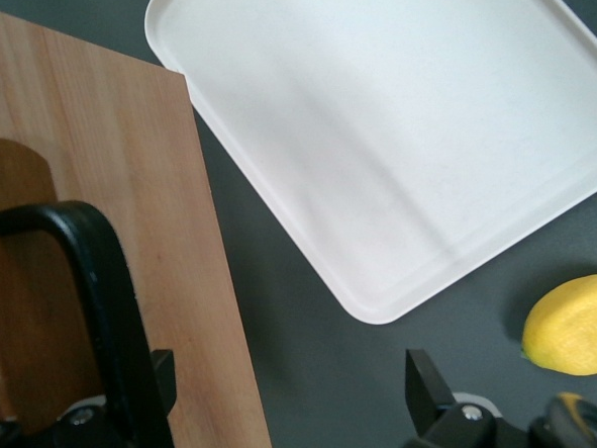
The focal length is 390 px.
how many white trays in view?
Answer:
One
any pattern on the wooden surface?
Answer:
Yes, it has visible wood grain lines.
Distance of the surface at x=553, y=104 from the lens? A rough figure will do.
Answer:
Close to 27 cm.
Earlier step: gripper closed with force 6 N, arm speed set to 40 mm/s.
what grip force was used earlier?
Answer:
6 N
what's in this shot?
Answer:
A white tray and a yellow lemon-like object sit on a dark grey surface, with a wooden board or box and a black bar-shaped part at the left and black gripper parts along the bottom edge.
